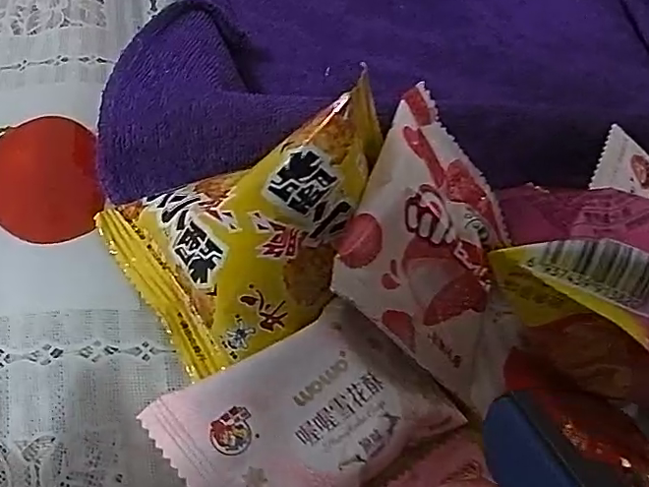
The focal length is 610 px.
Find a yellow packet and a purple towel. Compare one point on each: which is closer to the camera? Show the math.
Yellow packet: at (232, 255), depth ≈ 14.9 cm
Purple towel: at (538, 29), depth ≈ 29.3 cm
Compare the depths: 14.9 < 29.3
Answer: yellow packet
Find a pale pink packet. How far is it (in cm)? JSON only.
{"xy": [275, 442], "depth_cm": 13.5}
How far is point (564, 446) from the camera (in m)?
0.086
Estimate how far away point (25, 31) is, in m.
0.237
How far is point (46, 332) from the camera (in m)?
0.161
